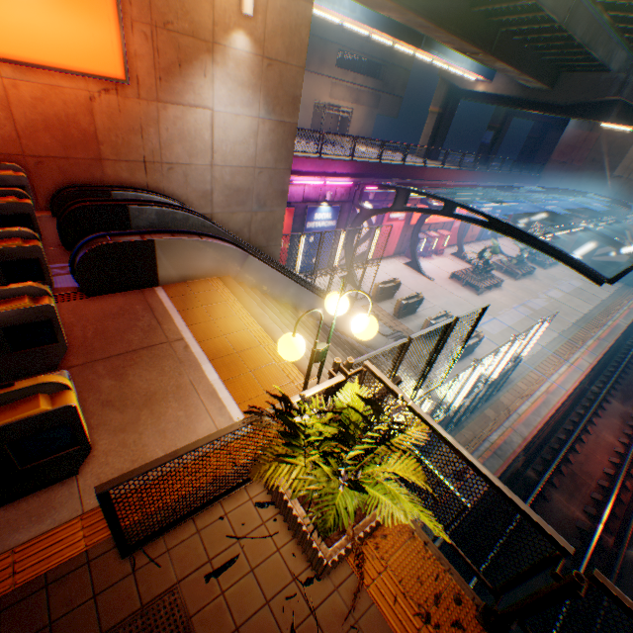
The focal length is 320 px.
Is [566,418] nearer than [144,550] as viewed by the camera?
No

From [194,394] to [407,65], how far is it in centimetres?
5245

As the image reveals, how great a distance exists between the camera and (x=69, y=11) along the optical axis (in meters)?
6.48

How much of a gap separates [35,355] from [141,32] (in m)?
7.90

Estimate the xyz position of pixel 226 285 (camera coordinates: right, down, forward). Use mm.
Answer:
(-1993, -686, 6969)

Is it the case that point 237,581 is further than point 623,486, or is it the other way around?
point 623,486

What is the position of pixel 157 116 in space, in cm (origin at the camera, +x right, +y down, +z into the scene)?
(-425, -536, 848)

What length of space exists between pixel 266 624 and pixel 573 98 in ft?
120

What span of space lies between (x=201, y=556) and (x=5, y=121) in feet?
31.2

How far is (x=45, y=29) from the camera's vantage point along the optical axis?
21.1 feet

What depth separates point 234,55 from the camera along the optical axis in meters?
8.77

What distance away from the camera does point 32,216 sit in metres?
6.17

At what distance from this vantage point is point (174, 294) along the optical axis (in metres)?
6.32

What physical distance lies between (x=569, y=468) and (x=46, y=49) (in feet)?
72.5

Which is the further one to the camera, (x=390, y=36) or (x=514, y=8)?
(x=390, y=36)

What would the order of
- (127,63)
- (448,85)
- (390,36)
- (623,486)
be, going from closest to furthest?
(127,63)
(623,486)
(390,36)
(448,85)

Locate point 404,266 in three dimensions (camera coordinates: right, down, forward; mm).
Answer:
(7143, -4076, 25828)

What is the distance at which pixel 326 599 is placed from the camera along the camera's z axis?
2.94 metres

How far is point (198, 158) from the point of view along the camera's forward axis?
31.7ft

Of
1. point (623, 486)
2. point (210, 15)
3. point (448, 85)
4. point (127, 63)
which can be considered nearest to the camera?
point (127, 63)

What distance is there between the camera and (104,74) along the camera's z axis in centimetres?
729

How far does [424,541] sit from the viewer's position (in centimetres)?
350

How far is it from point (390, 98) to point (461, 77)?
13.9 metres
